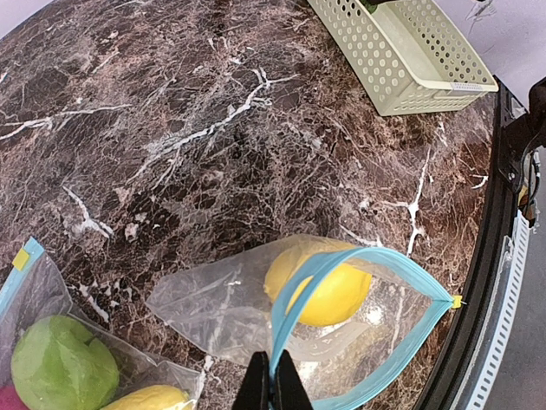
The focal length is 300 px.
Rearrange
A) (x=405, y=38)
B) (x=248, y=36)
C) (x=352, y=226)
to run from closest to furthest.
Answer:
1. (x=352, y=226)
2. (x=248, y=36)
3. (x=405, y=38)

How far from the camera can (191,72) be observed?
0.300m

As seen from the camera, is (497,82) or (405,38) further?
(497,82)

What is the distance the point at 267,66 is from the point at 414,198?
0.231 metres

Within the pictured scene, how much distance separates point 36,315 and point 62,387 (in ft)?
0.170

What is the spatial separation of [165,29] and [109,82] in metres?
0.105

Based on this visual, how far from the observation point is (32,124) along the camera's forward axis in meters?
0.235

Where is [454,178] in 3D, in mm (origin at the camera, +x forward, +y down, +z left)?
(348, -36, -244)

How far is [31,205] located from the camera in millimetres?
213

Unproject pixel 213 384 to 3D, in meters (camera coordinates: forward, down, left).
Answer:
(0.209, 0.146, 0.048)

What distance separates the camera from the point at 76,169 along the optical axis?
0.773 ft

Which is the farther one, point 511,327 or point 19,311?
point 511,327

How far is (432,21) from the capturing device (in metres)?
0.388

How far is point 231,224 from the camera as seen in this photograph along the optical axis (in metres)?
0.257

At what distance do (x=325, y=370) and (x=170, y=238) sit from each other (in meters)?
0.174

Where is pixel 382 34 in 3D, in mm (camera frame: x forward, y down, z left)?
(280, -190, -124)

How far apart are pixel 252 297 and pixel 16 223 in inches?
9.10

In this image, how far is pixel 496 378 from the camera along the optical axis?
26.8cm

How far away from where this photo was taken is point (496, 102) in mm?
461

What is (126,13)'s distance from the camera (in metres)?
0.310

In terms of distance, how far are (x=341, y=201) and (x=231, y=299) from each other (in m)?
0.142

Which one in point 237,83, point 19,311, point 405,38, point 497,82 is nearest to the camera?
point 19,311
